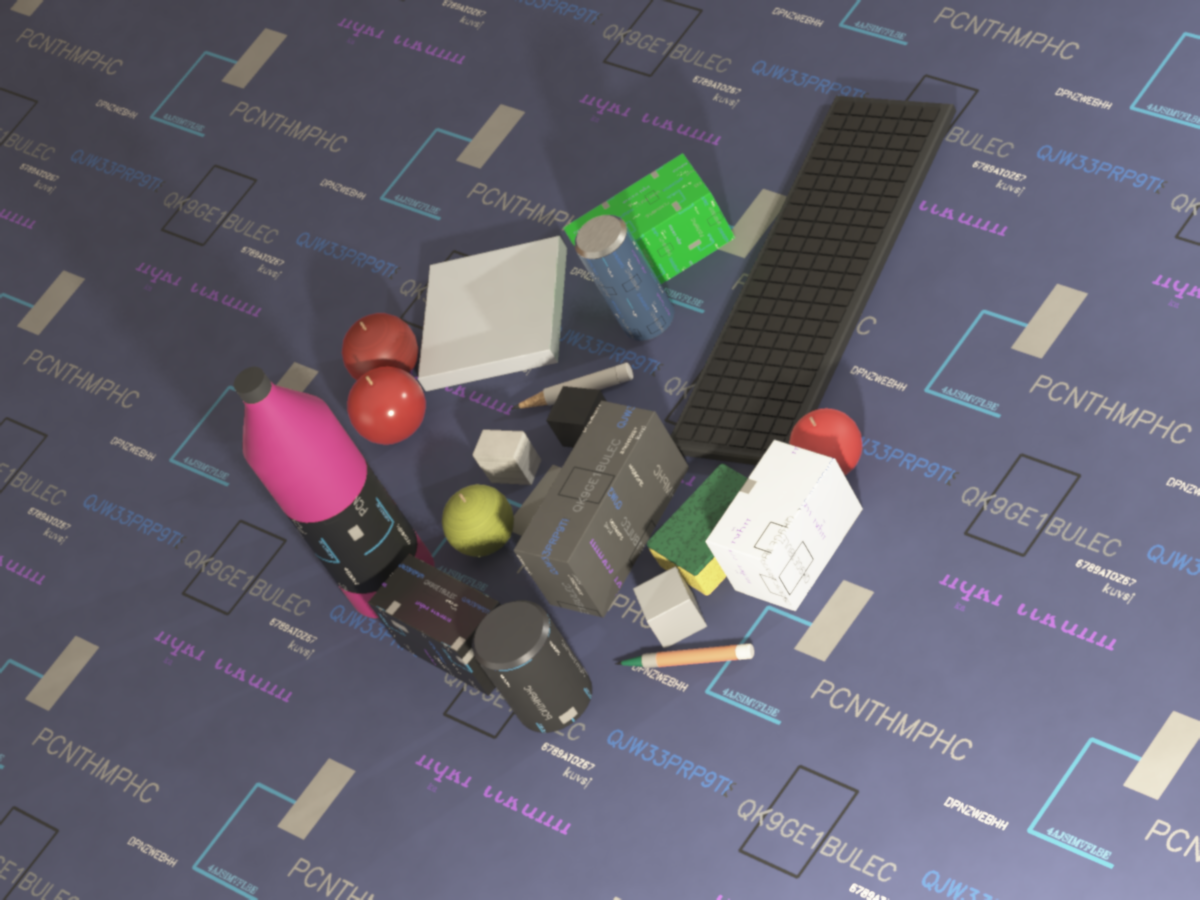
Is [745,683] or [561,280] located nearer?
[745,683]

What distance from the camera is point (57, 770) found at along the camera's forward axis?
3.741m

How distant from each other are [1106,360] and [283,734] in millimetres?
831

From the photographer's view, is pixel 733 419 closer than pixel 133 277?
Yes

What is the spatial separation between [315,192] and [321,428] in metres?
0.619

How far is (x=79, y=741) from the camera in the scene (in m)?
3.753

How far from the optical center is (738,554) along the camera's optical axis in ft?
11.427

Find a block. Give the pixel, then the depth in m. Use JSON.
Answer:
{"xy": [507, 457], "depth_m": 3.704}

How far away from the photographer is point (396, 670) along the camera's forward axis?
3.654 meters

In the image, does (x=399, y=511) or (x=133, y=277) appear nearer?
(x=399, y=511)

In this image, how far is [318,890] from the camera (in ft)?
11.579

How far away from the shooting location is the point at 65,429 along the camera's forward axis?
158.52 inches

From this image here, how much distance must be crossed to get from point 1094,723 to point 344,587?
753 mm

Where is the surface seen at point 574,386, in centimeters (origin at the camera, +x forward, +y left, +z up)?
(376.7, 2.4, 6.1)

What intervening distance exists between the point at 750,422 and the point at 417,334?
42.4 cm

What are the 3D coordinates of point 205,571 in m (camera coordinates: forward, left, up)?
(3.827, 0.382, -0.118)

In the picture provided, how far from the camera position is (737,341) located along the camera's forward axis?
372.0 centimetres

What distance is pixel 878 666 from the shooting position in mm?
3443

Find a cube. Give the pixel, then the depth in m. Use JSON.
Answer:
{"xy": [573, 413], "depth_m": 3.709}
